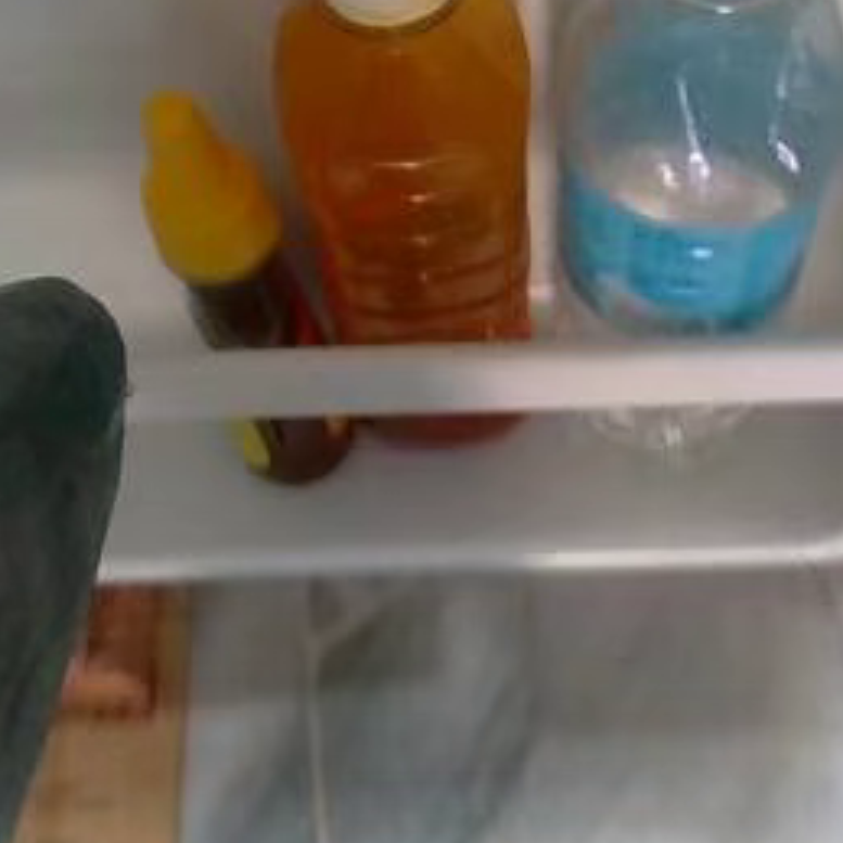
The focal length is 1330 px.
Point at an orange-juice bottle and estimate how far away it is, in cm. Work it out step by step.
Pixel: (405, 148)
Opposite edges: (281, 107), (528, 107)
Size in pixels = 528 − 281 = 247 px
Physical size ≈ 5.5 cm
Depth = focal length × physical size / size in pixels = 1330 × 5.5 / 247 = 29.6 cm
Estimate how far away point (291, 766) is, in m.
0.638
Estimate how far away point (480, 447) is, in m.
0.381
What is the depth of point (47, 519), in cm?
8.1
